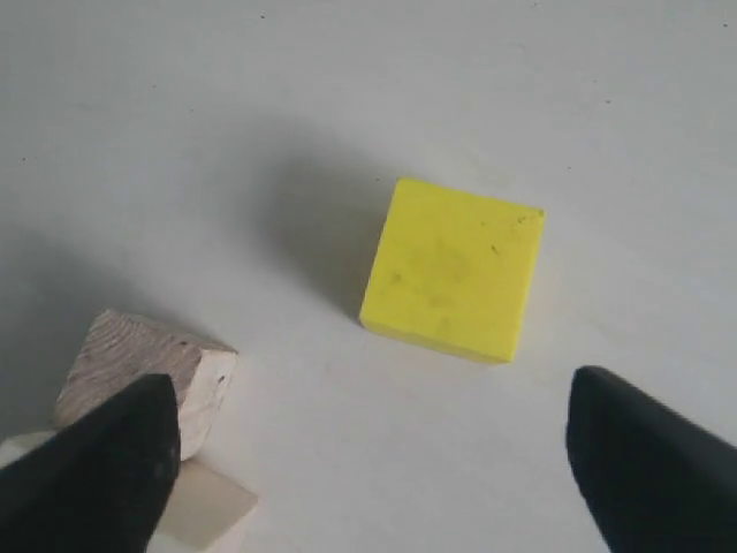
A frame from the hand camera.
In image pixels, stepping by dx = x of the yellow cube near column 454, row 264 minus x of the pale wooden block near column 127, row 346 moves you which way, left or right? right
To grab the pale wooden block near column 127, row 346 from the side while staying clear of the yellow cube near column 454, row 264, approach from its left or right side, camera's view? left
